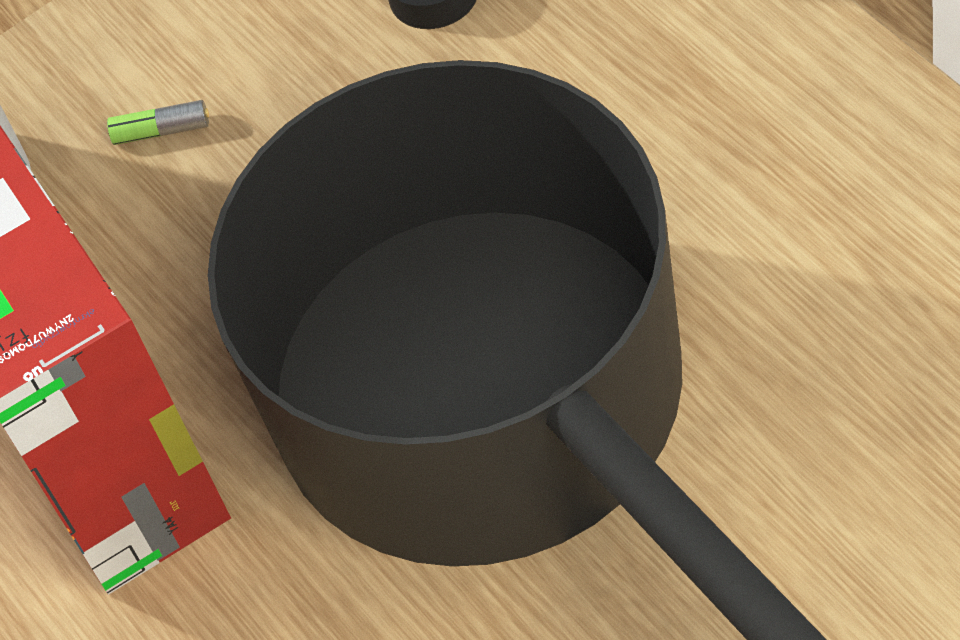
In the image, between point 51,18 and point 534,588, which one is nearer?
point 534,588

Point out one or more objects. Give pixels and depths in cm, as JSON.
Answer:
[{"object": "battery", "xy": [158, 122], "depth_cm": 125.0}]

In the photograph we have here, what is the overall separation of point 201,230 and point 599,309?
210 mm

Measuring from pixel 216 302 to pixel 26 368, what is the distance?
0.10m

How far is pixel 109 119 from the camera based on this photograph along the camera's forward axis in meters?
1.25

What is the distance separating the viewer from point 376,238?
1193mm

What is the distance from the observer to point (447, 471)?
1.02 meters

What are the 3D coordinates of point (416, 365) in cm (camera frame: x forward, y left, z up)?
(115.6, 3.0, -2.1)

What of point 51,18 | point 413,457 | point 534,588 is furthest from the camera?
point 51,18

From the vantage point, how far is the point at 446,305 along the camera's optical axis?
3.844 feet

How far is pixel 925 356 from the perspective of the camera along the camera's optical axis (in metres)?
1.12

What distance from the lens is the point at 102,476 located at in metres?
1.05

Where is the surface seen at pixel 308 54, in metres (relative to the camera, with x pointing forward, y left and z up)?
(1.276, 0.089, 0.138)

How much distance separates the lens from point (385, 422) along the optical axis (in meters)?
1.14

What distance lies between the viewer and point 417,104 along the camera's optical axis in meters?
1.13

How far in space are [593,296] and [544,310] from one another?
24 millimetres

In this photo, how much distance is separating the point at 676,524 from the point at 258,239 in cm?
27.2

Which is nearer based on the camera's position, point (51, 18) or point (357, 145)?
point (357, 145)
